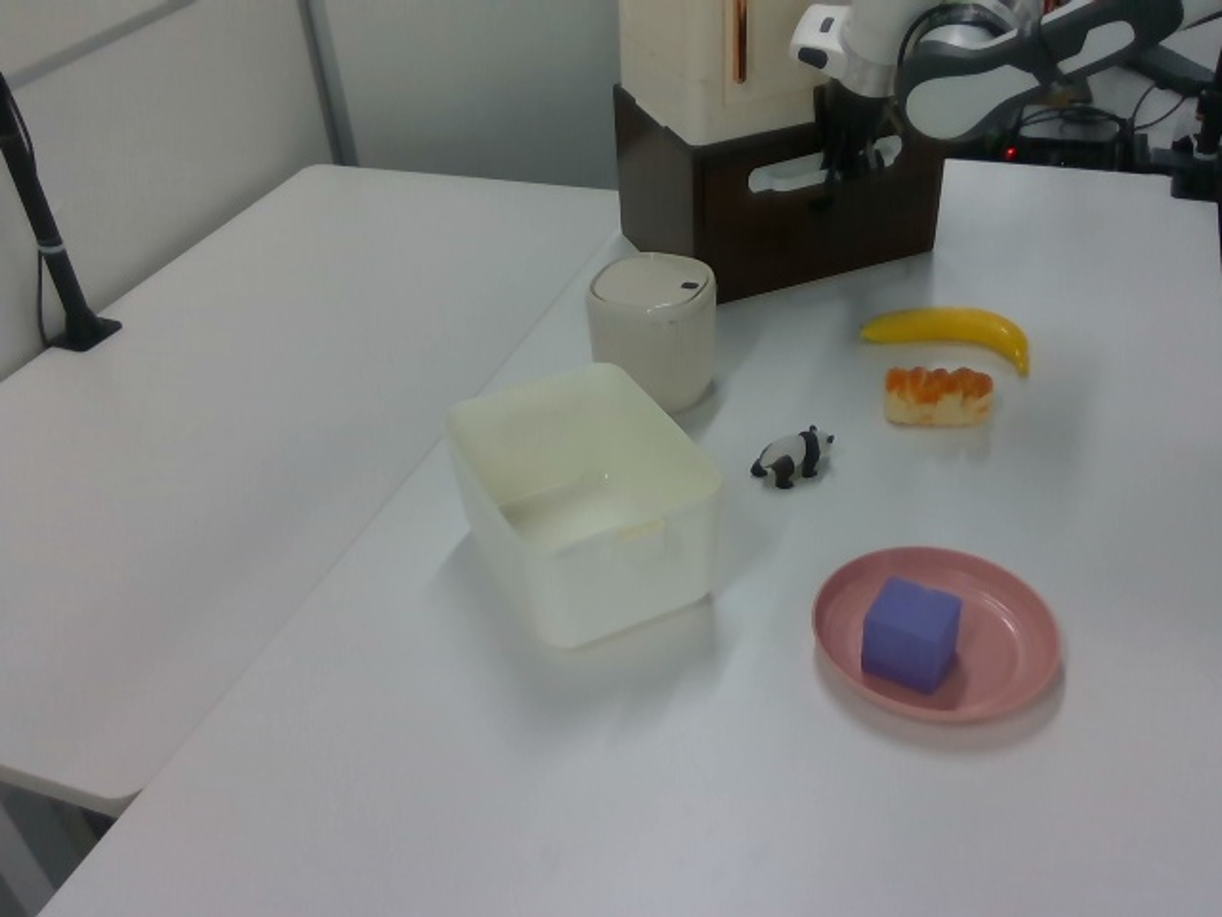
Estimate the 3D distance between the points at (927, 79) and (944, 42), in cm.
3.8
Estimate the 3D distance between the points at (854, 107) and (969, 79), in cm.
21.2
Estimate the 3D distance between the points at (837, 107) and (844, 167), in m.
0.09
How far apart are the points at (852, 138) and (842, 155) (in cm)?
3.6
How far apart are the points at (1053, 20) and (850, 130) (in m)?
0.33
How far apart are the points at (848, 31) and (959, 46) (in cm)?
15.3
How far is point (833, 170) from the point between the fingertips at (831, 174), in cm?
2.9
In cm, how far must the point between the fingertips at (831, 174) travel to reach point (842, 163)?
5.1
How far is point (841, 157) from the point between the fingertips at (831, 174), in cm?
6.2
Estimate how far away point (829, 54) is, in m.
1.20
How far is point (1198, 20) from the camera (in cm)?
95.7
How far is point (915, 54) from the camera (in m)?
1.08
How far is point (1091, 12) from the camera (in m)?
0.96
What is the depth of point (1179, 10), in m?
0.94
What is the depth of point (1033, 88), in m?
1.03
